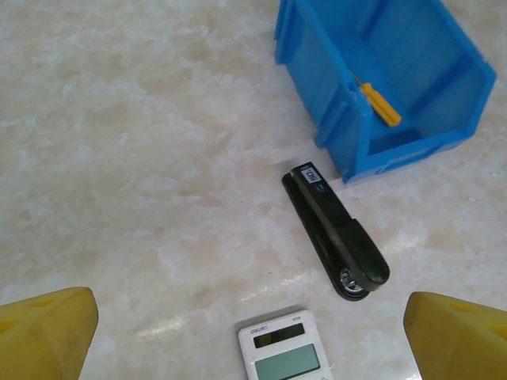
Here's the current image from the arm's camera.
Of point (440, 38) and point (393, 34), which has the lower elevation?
Point (393, 34)
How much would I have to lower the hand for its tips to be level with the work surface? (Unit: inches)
9.7 inches
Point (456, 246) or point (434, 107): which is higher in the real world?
Point (434, 107)
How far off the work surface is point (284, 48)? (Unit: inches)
1.3 inches
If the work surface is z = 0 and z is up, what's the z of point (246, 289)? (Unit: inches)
0.0 inches
